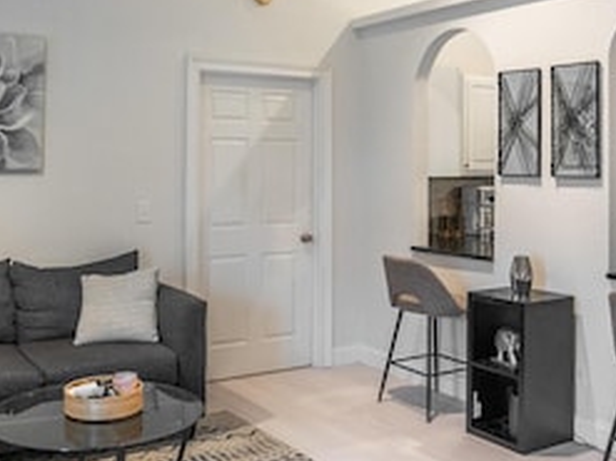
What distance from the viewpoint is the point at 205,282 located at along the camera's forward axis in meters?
5.19

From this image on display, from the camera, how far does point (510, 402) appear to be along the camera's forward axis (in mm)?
4297

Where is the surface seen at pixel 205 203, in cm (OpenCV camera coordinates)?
(-63, -18, 514)

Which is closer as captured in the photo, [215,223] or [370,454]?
[370,454]

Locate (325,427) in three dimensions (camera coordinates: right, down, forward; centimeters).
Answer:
(9, 99, 439)

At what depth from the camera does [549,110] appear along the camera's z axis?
165 inches

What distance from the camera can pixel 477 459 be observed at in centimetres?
395

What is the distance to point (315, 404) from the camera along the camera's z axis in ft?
15.7

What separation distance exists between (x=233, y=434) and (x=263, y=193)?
1.66m

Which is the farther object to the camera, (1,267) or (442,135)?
(442,135)

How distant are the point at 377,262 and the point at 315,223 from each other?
483 millimetres

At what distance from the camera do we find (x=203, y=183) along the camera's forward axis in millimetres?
5118

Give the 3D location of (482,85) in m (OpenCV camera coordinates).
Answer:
(1.16, -0.97, 5.50)

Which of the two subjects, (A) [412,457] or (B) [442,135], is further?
(B) [442,135]

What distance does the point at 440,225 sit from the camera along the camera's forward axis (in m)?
5.47

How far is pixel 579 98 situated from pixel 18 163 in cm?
293

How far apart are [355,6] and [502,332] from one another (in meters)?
2.51

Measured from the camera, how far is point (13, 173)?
4511mm

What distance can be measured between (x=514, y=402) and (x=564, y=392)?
29 centimetres

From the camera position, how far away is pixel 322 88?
5.46 m

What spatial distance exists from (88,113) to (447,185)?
237 cm
